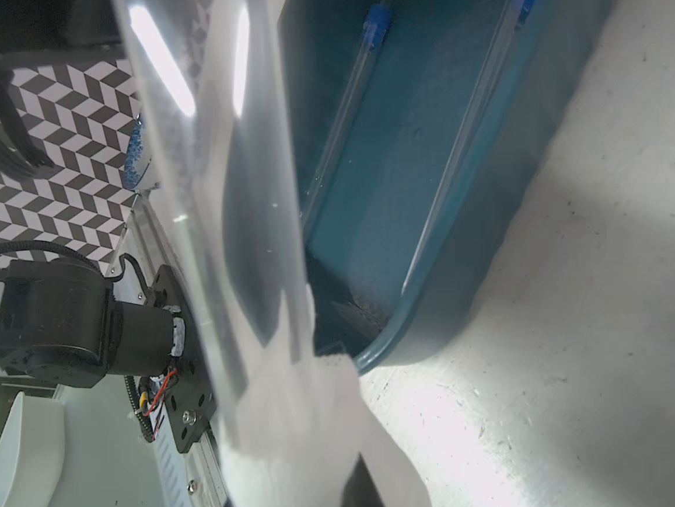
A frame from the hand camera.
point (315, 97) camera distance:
24 centimetres
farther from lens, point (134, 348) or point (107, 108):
Point (107, 108)
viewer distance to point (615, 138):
17 centimetres
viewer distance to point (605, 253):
16 centimetres
